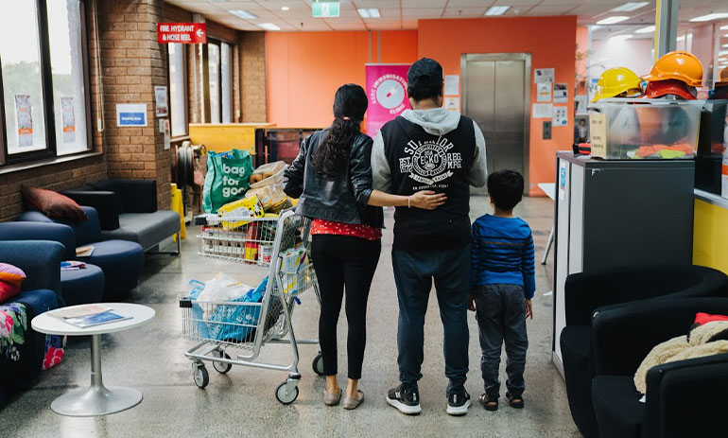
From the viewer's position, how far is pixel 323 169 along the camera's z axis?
11.2 feet

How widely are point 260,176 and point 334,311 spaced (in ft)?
3.05

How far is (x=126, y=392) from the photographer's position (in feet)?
12.6

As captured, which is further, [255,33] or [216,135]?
[255,33]

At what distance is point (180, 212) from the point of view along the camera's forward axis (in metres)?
8.68

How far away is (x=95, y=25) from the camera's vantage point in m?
7.83

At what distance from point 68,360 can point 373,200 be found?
2.23 meters

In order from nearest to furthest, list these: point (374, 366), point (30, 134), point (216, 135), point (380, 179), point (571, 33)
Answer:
point (380, 179) < point (374, 366) < point (30, 134) < point (216, 135) < point (571, 33)

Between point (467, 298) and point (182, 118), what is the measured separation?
800 cm

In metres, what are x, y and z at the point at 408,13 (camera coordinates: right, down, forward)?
(0.69, -3.17, 11.72)

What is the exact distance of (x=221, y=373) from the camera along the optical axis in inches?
163

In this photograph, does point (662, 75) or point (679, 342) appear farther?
point (662, 75)

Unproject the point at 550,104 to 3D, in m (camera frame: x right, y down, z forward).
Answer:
(3.06, -1.87, 12.42)

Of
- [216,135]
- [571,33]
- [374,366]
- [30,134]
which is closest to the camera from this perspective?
[374,366]

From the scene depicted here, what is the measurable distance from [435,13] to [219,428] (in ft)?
31.0

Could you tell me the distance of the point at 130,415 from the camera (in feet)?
11.8

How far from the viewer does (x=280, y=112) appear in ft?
47.7

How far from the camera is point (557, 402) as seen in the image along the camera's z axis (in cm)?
370

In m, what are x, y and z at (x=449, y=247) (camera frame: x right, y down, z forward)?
(0.37, 0.12, 3.32)

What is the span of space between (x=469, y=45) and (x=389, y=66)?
287 cm

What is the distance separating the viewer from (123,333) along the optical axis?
4887mm

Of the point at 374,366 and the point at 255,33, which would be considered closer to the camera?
the point at 374,366

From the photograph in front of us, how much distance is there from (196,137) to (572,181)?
730 cm
